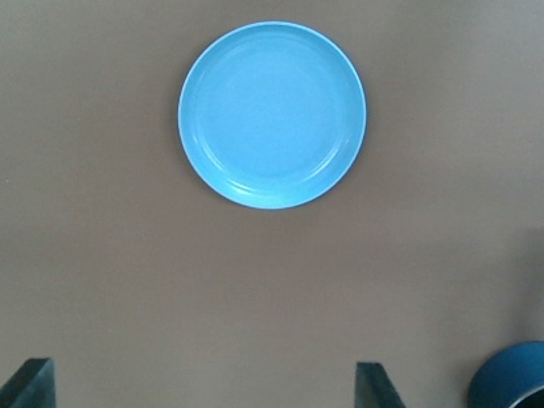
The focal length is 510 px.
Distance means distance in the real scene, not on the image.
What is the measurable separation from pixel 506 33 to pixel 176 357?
0.534 m

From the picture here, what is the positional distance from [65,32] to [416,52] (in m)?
0.375

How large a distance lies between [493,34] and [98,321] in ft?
1.838

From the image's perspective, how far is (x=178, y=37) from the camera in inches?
20.98

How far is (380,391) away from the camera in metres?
0.130

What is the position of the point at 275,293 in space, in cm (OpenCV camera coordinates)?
(0.3, 10.8, 62.4)

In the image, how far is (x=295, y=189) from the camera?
576 millimetres

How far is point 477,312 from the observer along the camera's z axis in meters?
0.642

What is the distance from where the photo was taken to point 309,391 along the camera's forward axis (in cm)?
66.6

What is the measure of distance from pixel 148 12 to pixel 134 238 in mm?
255

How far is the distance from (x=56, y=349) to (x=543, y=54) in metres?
0.664

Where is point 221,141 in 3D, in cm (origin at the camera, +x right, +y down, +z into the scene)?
(-5.7, -6.9, 56.1)

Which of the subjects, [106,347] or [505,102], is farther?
[106,347]

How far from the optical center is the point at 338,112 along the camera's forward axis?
0.555m

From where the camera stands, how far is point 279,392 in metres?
0.665

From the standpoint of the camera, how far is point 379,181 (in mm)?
588

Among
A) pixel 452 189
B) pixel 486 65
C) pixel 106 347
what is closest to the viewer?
pixel 486 65

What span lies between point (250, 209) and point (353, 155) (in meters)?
0.132

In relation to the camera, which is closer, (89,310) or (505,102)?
(505,102)

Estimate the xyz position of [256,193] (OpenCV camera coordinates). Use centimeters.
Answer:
(-1.8, -1.2, 57.4)

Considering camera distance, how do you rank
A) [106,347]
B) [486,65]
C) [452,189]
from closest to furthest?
[486,65], [452,189], [106,347]

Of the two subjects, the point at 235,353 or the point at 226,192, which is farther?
the point at 235,353

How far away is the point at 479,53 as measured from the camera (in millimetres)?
550
